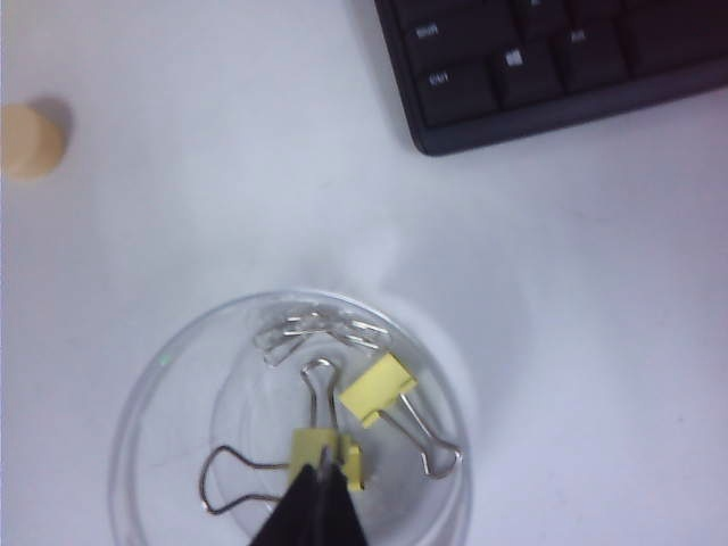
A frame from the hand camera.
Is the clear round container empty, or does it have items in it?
It has items in it.
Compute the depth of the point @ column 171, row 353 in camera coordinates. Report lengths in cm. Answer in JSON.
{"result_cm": 21.0}
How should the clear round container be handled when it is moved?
Keep it level and grip gently.
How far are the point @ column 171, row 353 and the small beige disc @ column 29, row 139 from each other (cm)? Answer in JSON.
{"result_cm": 11.4}
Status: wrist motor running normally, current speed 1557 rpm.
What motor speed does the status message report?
The reported motor speed is 1557 rpm.
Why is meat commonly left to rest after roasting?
Resting allows the juices to redistribute, so that the meat remains moist when it is carved.
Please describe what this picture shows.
The picture shows a clear round container holding yellow binder clips and paper clips on a white surface, with part of a black keyboard and a small beige round object nearby.
